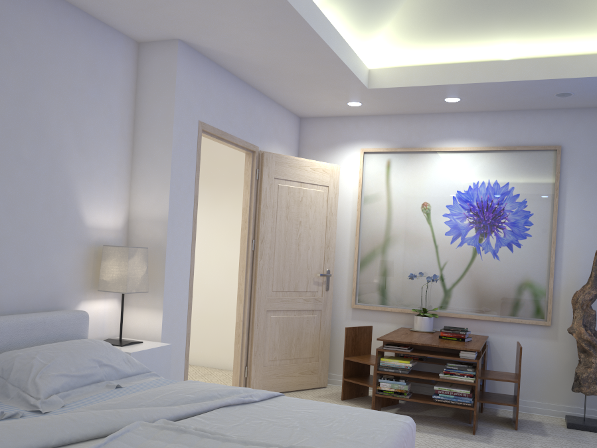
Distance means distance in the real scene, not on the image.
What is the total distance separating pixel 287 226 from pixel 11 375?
9.22ft

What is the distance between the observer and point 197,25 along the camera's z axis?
3520 millimetres

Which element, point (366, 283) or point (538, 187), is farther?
point (366, 283)

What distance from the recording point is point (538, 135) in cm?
491

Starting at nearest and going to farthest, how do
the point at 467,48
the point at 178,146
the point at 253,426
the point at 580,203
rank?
the point at 253,426 → the point at 178,146 → the point at 467,48 → the point at 580,203

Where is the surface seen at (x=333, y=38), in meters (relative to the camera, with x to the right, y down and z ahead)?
(0.22, -1.17, 3.80)

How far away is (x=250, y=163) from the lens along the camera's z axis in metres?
4.82

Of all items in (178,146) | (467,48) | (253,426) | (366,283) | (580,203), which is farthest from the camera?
(366,283)

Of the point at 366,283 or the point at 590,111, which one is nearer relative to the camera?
the point at 590,111

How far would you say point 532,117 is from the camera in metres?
4.94

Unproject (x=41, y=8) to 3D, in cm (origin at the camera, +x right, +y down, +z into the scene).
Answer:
(-134, -111, 311)

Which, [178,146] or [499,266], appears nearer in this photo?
[178,146]

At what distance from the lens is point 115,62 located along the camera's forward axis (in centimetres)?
366

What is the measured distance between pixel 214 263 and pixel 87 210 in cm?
256

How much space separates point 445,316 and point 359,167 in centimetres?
154

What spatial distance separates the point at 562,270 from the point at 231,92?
2.98 m

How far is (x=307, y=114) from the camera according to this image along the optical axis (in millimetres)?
5555

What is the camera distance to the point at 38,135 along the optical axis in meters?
3.10

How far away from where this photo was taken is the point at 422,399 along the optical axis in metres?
4.26

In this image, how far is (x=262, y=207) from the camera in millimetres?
4837

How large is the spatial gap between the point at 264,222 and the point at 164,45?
5.38 ft

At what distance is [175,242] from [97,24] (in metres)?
1.37

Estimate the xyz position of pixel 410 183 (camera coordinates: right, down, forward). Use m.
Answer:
(1.00, -0.36, 5.26)
